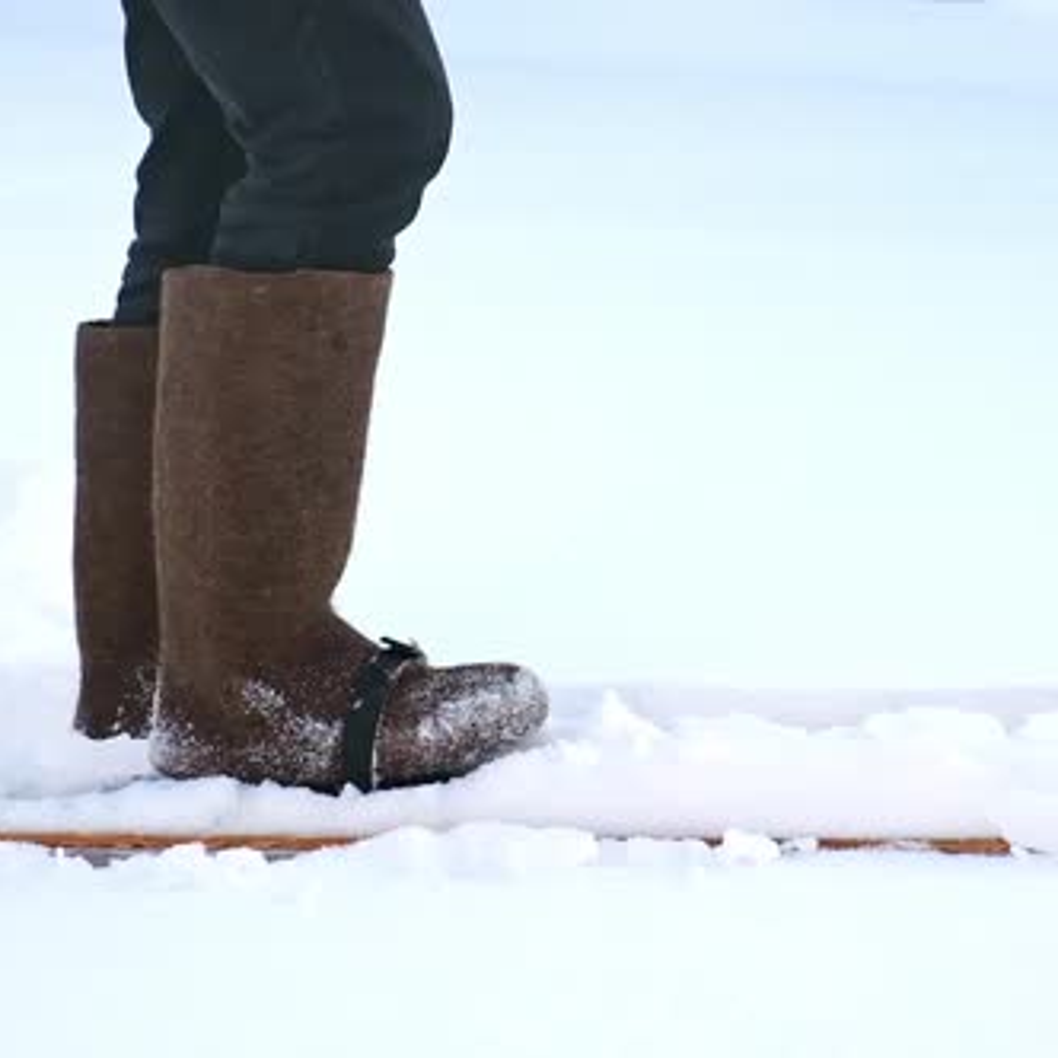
The brown felt boot at (288, 549) sits one hundred ninety-four centimetres from the camera.
Tip to tip, the brown felt boot at (288, 549) measures about forty centimetres.
